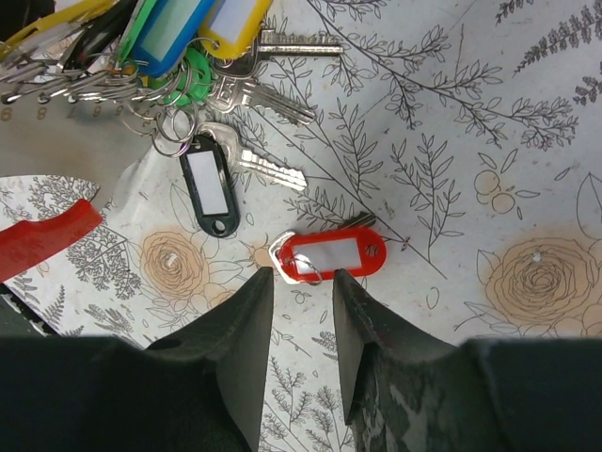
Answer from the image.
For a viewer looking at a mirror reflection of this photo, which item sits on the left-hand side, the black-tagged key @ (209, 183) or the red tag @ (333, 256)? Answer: the red tag
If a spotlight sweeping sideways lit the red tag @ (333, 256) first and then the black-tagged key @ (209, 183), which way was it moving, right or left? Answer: left
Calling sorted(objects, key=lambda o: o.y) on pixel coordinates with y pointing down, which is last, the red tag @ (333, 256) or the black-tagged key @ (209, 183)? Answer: the red tag
